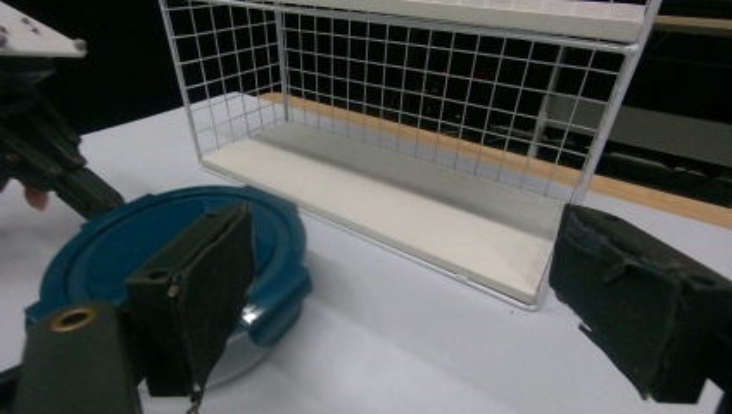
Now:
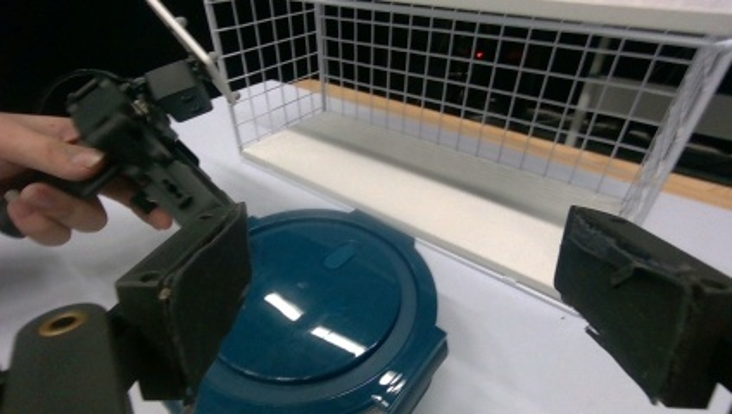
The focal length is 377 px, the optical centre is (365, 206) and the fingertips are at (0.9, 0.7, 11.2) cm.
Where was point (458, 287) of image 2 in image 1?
[409, 284]
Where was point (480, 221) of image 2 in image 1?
[435, 223]
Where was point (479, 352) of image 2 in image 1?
[424, 344]
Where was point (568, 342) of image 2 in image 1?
[516, 335]
